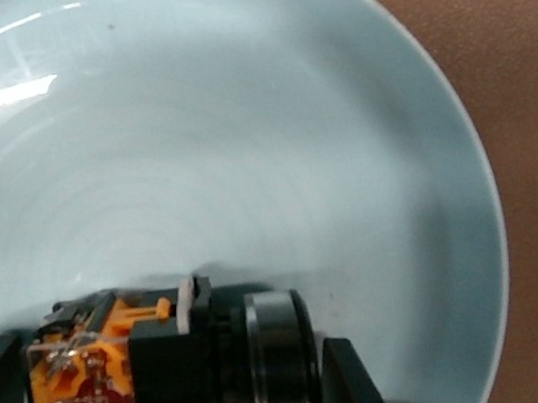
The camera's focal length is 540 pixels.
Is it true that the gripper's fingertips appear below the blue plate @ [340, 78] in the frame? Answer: Yes.
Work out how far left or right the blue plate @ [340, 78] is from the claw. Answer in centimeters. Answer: Something like 4.5 cm to the right.
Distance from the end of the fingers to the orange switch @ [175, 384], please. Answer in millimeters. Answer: roughly 46 mm
